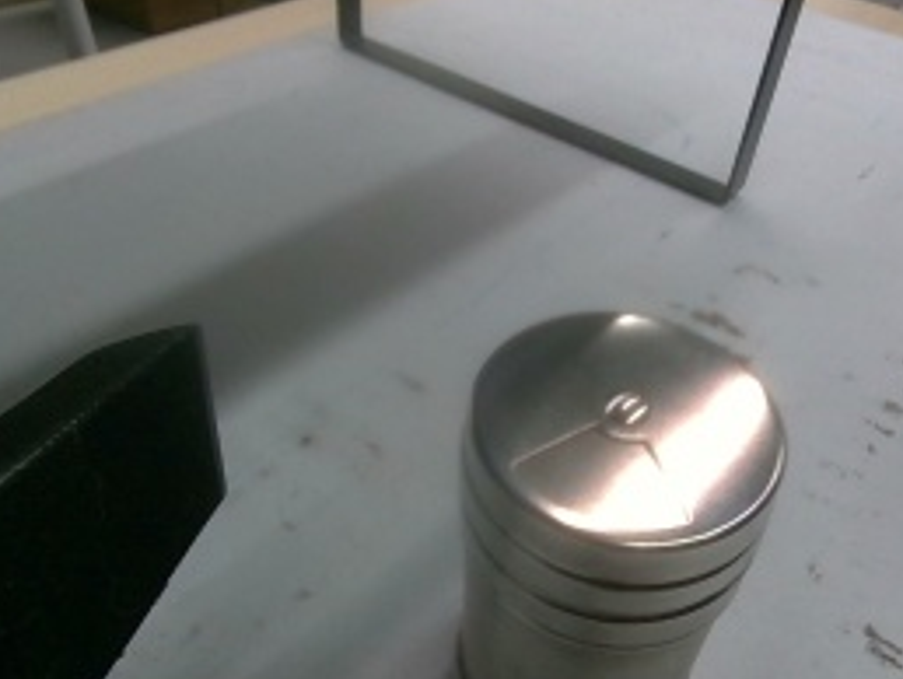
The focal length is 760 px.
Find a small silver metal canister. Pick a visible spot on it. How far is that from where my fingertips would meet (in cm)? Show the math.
Where the fingertips would meet: at (573, 376), depth: about 11.4 cm
Small silver metal canister: at (624, 463), depth: about 9.0 cm
Forward = object depth - fingertip depth = 9.0 - 11.4 = -2.4 cm
Right of the fingertips: about 0.4 cm
Down from the fingertips: about 0.9 cm
Total distance = sqrt(forward^2 + right^2 + down^2) = sqrt((-2.4)^2 + 0.4^2 + 0.9^2) = 2.6 cm
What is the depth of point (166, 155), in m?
0.287
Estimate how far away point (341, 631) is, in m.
0.154
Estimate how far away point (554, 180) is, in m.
0.291
